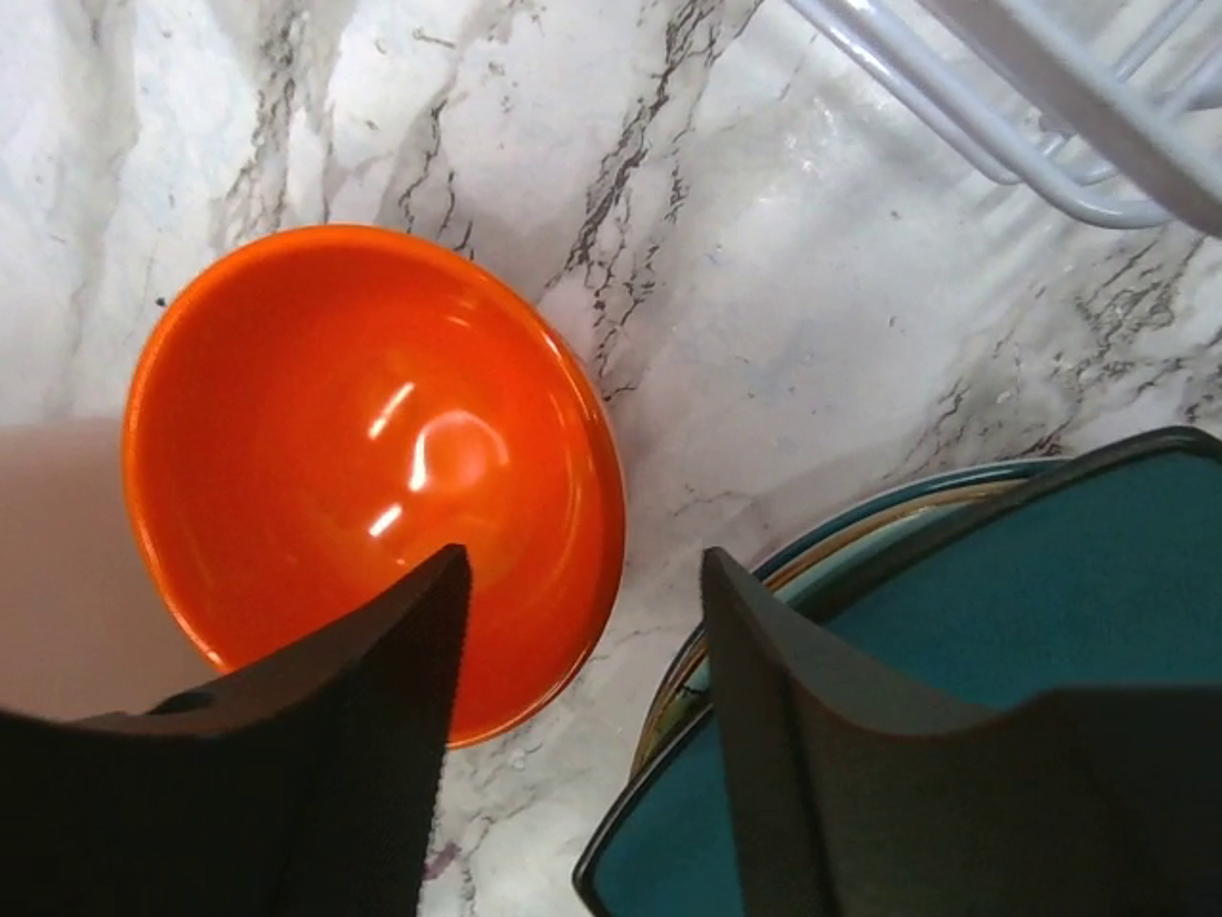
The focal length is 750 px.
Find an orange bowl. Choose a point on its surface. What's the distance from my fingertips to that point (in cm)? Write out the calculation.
Where the fingertips would meet: at (583, 562), depth: about 14.9 cm
Orange bowl: at (350, 402), depth: about 17.8 cm
Ahead = object depth - fingertip depth = 17.8 - 14.9 = 2.9 cm
Right of the fingertips: about -5.7 cm
Down from the fingertips: about -3.4 cm
Distance = sqrt(ahead^2 + right^2 + down^2) = sqrt(2.9^2 + (-5.7)^2 + (-3.4)^2) = 7.2 cm
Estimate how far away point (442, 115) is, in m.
0.187
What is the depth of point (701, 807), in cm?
17.2
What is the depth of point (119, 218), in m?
0.213
